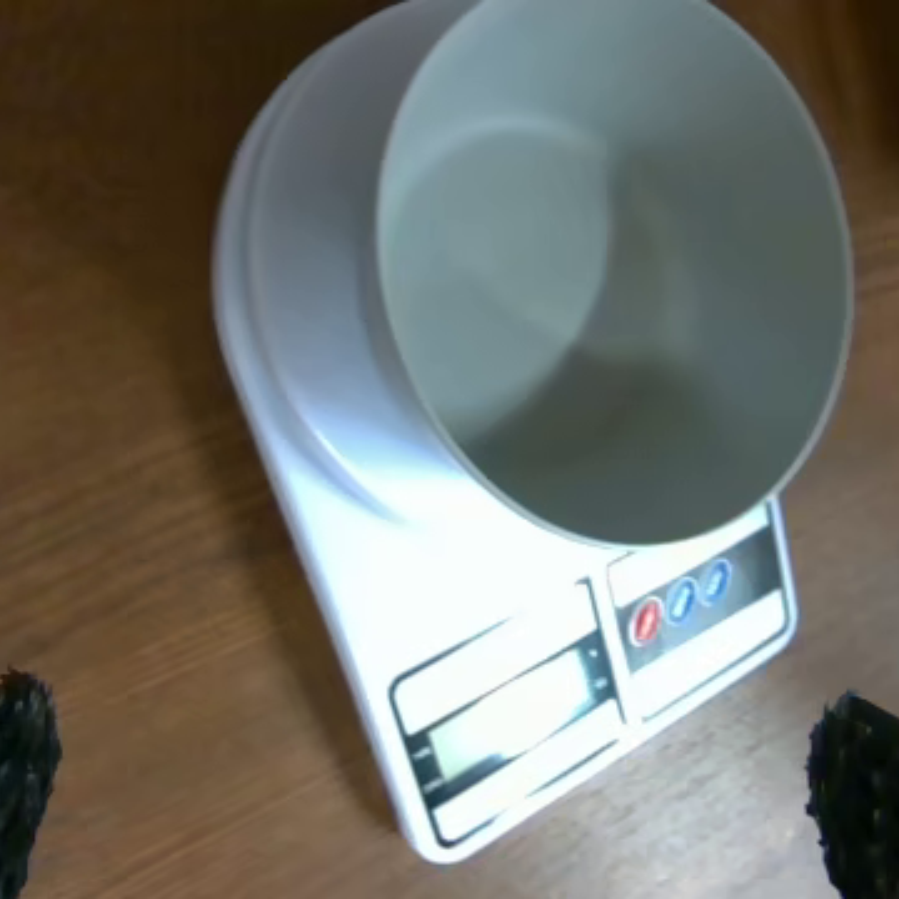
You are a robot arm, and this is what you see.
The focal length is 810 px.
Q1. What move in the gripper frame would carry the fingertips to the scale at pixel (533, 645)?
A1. 25 mm to the right / 79 mm down / 111 mm forward

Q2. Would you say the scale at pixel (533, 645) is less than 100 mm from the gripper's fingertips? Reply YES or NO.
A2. NO

